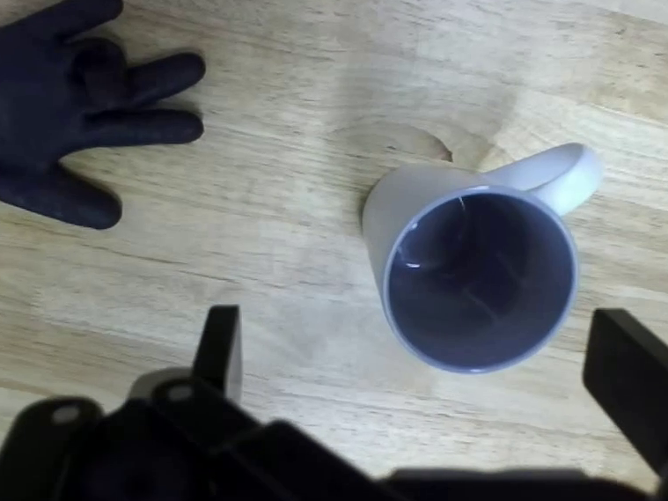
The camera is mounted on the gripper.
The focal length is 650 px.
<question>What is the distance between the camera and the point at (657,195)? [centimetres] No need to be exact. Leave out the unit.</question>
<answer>41</answer>
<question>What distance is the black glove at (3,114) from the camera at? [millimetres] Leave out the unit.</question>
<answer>347</answer>
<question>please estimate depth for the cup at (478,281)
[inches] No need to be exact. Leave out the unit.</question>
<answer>14</answer>
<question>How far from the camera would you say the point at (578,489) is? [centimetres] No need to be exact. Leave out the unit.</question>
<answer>10</answer>
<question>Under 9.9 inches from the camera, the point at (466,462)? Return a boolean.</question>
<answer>false</answer>
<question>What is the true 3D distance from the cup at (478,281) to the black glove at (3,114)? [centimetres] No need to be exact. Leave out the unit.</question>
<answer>28</answer>
